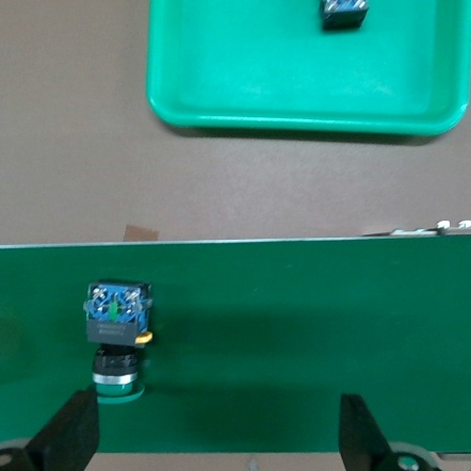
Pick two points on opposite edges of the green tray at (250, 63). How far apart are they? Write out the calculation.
Real size ≈ 25.1 cm
Edges: (148, 66), (470, 66)
Apparent size = 470 - 148 = 322 px
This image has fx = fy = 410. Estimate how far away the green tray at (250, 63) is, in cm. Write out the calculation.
Distance = focal length · real size / apparent size = 410 · 25.1 / 322 = 32.0 cm
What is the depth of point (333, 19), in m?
0.327
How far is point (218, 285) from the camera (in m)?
0.284
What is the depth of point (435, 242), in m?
0.278
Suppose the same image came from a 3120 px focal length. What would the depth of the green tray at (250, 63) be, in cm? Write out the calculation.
Distance = focal length · real size / apparent size = 3120 · 25.1 / 322 = 243.2 cm
